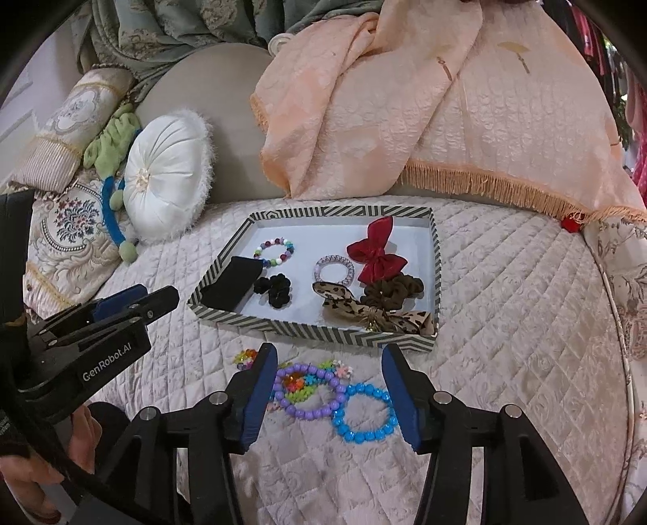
Locate the leopard bow and estimate the distance from the camera (inches). Don't guess: give 'none' if it isn't shown.

(364, 309), 10.5in

Please report the distance between the lens and the striped tray near (307, 329). I need it in inches. Number only. Don't guess: give 'none' if it isn't shown.

10.1

quick check: pixel (475, 416) or pixel (279, 80) closer to cam?

pixel (475, 416)

15in — is pixel (452, 382) closer than that to the camera?

yes

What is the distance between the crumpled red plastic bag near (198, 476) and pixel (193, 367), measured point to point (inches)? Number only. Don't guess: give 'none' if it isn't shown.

none

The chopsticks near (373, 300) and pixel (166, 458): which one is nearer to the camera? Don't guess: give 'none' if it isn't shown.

none

At which pixel can you see a brown scrunchie, and how far away, in inches? Don't guess: give 'none' if it isn't shown.

(392, 289), 10.6in

